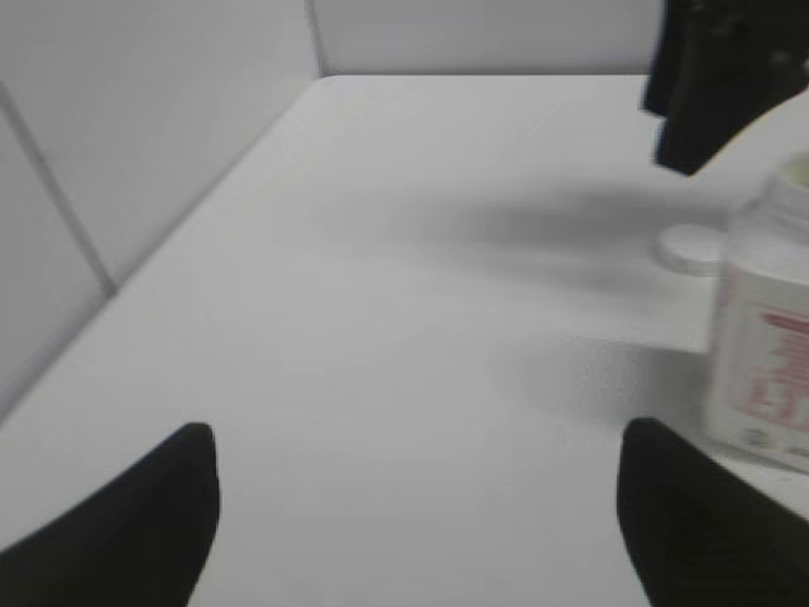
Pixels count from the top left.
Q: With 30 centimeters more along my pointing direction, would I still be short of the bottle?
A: No.
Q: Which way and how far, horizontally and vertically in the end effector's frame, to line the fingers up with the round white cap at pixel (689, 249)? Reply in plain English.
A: Shift 19.1 centimeters right and 5.7 centimeters down.
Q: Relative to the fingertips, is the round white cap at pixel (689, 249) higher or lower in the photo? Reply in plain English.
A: The round white cap at pixel (689, 249) is higher in the photo.
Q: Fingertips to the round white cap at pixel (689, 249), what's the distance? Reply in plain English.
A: About 36.9 centimeters straight-line.
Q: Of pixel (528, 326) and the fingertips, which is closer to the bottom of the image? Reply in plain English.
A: The fingertips are closer to the bottom edge than pixel (528, 326).
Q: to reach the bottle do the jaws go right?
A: Yes.
